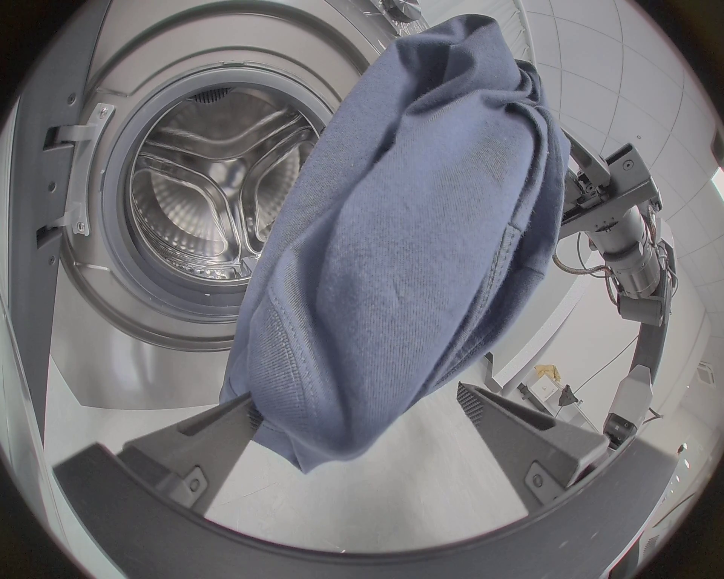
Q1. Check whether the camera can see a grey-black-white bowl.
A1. no

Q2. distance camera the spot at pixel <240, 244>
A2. 484 millimeters

